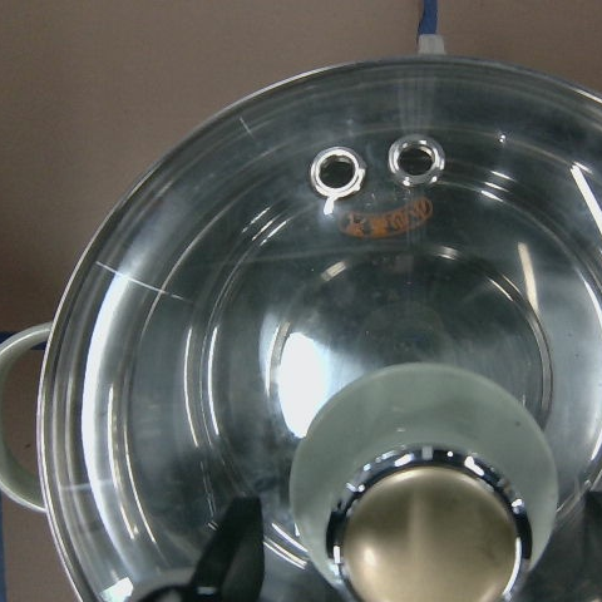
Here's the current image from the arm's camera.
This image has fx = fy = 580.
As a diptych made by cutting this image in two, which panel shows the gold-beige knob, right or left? Right
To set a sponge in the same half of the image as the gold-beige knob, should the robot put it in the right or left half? Right
